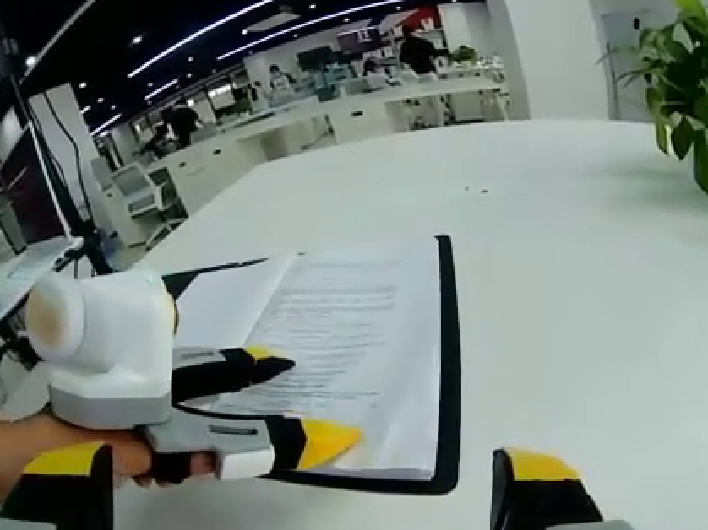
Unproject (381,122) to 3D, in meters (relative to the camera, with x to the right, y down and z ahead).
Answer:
(0.210, -0.976, 2.311)

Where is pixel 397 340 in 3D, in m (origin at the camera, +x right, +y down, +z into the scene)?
(0.038, 0.062, 0.295)

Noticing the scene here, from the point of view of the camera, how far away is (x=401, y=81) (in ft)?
10.074

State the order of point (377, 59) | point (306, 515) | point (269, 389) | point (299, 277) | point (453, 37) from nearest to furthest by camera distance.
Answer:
point (306, 515) < point (269, 389) < point (299, 277) < point (377, 59) < point (453, 37)

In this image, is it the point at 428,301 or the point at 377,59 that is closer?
the point at 428,301

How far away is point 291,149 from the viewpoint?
352.0 centimetres

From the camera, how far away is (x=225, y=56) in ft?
17.301

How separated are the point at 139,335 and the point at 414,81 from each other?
11.062 feet

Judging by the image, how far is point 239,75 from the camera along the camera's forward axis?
5.442 m

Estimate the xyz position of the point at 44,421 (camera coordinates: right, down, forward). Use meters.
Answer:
(-0.157, 0.079, 0.118)

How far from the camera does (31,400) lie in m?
0.337

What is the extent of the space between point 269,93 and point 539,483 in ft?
20.986

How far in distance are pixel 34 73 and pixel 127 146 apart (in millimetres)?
2381

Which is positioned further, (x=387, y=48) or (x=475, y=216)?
(x=387, y=48)

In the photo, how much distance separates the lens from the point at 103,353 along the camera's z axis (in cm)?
12.5

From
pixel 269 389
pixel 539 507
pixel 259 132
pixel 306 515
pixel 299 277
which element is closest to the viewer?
pixel 539 507

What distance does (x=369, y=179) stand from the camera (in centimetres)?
72.2

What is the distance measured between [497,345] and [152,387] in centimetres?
25.2

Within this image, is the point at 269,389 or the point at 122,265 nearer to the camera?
the point at 269,389

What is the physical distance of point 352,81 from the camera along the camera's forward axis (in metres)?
4.134

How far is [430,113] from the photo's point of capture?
4355 mm

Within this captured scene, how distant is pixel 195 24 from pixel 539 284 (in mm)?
5857

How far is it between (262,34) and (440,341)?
6.758 metres
